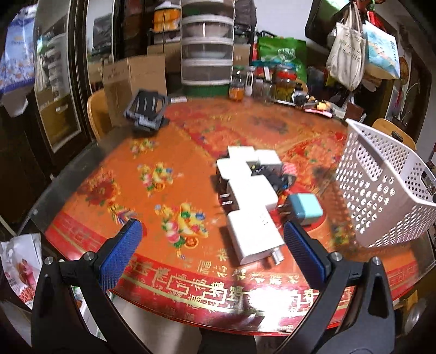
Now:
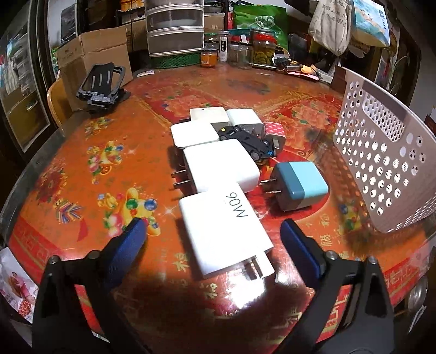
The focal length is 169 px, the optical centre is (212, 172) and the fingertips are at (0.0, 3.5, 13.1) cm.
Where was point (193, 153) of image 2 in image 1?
[235, 184]
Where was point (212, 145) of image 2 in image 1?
[248, 178]
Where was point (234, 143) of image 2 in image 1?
[262, 178]
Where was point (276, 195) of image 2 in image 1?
[287, 215]
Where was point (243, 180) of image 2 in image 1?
[268, 204]
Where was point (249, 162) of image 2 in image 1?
[272, 192]
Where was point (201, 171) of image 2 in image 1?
[242, 196]
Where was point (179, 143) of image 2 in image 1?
[225, 175]
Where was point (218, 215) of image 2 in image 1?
[254, 225]
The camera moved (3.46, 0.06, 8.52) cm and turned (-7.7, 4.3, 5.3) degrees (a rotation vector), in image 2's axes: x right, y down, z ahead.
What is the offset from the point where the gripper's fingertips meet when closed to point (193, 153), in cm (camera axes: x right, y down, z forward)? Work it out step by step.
Match in image 1: (235, 184)
Lens distortion: small
Without the rotation = (235, 184) rotated by (7.7, -4.3, -5.3) degrees = (222, 160)
Shift in x = 222 − 193 = 29 px
Pixels from centre = 222 − 212 = 10 px
Depth = (focal length × move right − pixels from centre × move ahead) / shift = (169 × 3.46 − 10 × 8.52) / 29 = (584.74 − 85.2) / 29 = 499.54 / 29 = 17.2 cm
Right of the camera = (x − centre x) × depth / focal length = (193 − 212) × 17.2 / 169 = -1.9 cm
Down from the camera = (y − centre y) × depth / focal length = (153 − 172) × 17.2 / 169 = -1.9 cm
From the fingertips = (right, down, depth) − fingertips = (-1.9, -1.9, 17.2) − (0.0, 3.5, 13.1) = (-1.9, -5.4, 4.1) cm
Between the fingers? no
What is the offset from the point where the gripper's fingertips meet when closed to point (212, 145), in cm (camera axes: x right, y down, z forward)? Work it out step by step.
Match in image 1: (248, 178)
Lens distortion: small
Without the rotation = (248, 178) rotated by (7.7, -4.3, -5.3) degrees = (234, 153)
Shift in x = 234 − 212 = 22 px
Pixels from centre = 234 − 212 = 22 px
Depth = (focal length × move right − pixels from centre × move ahead) / shift = (169 × 3.46 − 22 × 8.52) / 22 = (584.74 − 187.44) / 22 = 397.3 / 22 = 18.1 cm
Right of the camera = (x − centre x) × depth / focal length = (212 − 212) × 18.1 / 169 = 0.0 cm
Down from the camera = (y − centre y) × depth / focal length = (145 − 172) × 18.1 / 169 = -2.9 cm
From the fingertips = (right, down, depth) − fingertips = (0.0, -2.9, 18.1) − (0.0, 3.5, 13.1) = (0.0, -6.4, 5.0) cm
Between the fingers? no
